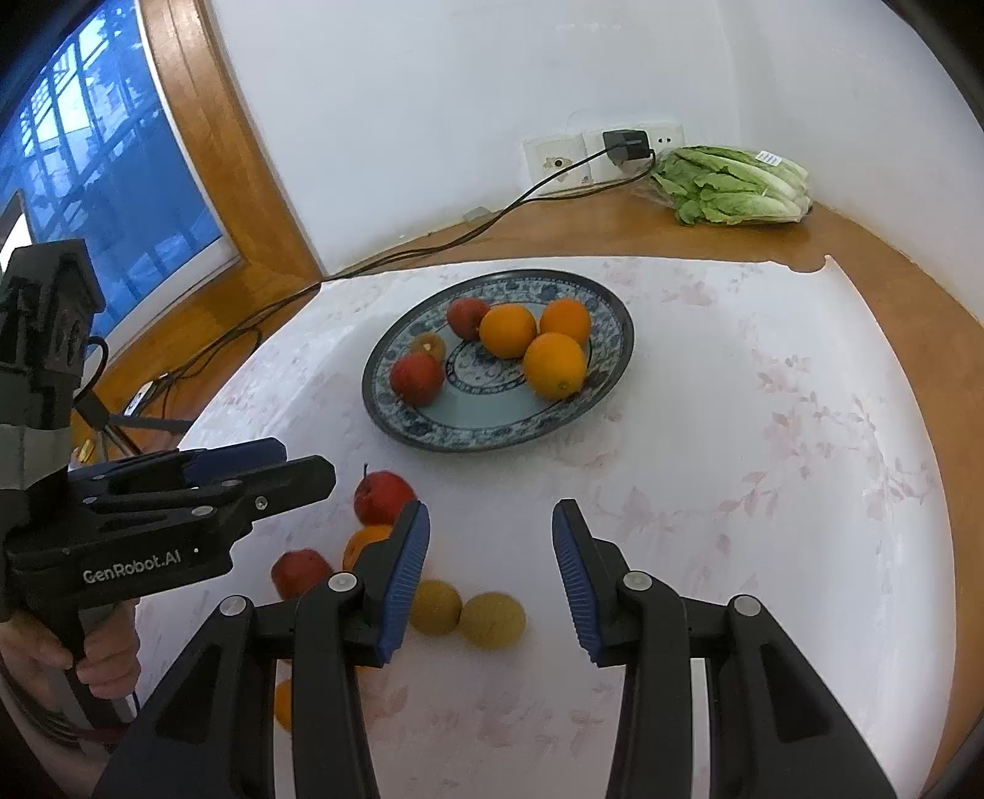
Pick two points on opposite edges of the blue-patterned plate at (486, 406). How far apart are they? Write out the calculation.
Real size ≈ 17.2 cm
Opposite edges: (363, 398), (631, 322)
Apparent size = sqrt((631 - 363)^2 + (398 - 322)^2) = 279 px
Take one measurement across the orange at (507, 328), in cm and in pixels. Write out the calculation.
Real size ≈ 3.5 cm
Opposite edges: (491, 353), (523, 306)
Apparent size = sqrt((523 - 491)^2 + (353 - 306)^2) = 57 px
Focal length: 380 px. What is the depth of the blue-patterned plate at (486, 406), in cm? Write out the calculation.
Depth = focal length * real size / apparent size = 380 * 17.2 / 279 = 23.4 cm
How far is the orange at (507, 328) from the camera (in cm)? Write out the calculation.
Depth = focal length * real size / apparent size = 380 * 3.5 / 57 = 23.3 cm
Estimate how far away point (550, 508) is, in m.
0.170
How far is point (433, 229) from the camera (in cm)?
49.5
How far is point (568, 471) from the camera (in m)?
0.181
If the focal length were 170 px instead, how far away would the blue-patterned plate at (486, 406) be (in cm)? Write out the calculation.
Depth = focal length * real size / apparent size = 170 * 17.2 / 279 = 10.5 cm
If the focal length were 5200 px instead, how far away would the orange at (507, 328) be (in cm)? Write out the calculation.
Depth = focal length * real size / apparent size = 5200 * 3.5 / 57 = 319.3 cm
